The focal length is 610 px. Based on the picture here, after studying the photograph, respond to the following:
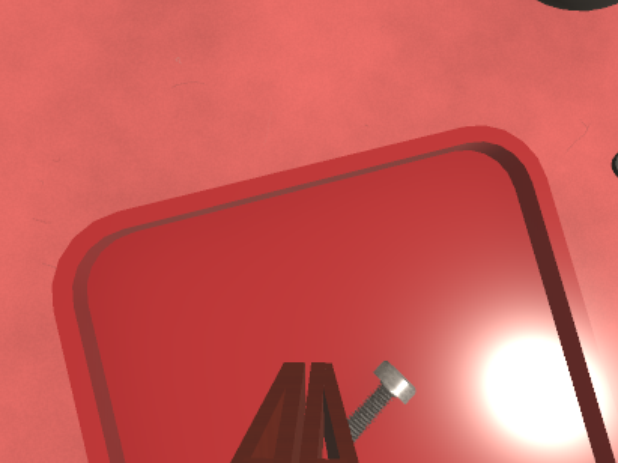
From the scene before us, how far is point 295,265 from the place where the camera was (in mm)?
220

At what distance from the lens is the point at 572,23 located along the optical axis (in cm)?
23.7

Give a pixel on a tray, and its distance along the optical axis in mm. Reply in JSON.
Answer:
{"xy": [357, 299], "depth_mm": 221}

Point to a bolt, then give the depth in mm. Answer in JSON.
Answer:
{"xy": [381, 397], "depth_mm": 208}

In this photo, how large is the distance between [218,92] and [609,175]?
6.11 inches

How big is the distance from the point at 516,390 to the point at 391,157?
0.097 m

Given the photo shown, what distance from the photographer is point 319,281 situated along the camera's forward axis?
8.67 inches

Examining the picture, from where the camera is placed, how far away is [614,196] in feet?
0.765

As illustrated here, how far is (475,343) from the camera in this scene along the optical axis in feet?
0.730

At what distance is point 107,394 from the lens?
0.211m

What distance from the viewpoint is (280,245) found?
220mm

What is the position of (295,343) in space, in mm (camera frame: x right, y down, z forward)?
(-4, 39, 218)

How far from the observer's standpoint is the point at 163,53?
0.224m

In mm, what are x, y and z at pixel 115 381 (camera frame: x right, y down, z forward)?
(-63, 49, 214)
